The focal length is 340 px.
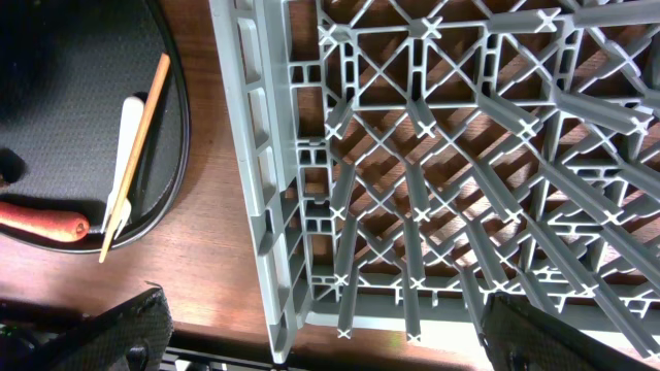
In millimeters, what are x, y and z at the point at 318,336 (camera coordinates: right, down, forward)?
(-11, 181, 398)

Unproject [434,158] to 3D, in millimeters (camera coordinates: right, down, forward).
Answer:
(91, -23, 284)

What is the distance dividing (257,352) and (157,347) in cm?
38.3

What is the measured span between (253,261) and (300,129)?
0.16 m

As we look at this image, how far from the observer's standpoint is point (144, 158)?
1.072ft

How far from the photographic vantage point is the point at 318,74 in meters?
0.26

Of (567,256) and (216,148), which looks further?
(216,148)

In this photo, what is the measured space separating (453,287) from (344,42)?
23.8 cm

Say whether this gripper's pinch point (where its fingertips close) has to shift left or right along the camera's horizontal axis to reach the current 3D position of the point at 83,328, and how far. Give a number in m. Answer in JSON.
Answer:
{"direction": "left", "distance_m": 0.050}

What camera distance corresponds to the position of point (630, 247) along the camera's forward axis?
0.793 feet

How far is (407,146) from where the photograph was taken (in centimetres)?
28.4

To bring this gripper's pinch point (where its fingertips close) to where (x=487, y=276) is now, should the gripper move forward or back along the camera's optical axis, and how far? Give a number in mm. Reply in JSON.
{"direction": "forward", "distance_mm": 133}

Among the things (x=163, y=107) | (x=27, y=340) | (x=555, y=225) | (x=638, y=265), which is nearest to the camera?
(x=638, y=265)

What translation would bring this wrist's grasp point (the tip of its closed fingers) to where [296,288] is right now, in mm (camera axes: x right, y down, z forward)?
(-30, 68, 238)

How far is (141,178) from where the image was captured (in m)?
0.34

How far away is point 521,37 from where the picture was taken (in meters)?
0.23

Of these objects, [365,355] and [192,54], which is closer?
[192,54]

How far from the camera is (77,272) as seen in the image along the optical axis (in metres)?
0.42

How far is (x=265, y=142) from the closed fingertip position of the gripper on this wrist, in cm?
15.0

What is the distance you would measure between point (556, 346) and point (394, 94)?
0.727 ft

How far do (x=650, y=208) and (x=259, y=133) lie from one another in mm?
297

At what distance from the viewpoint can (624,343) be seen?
30.7 cm

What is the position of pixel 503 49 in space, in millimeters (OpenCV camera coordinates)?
(125, -96, 235)

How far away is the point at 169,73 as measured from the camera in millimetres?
288

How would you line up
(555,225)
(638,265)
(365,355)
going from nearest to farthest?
(638,265) → (555,225) → (365,355)

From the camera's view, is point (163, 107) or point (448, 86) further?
point (163, 107)

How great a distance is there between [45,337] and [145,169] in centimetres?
32.4
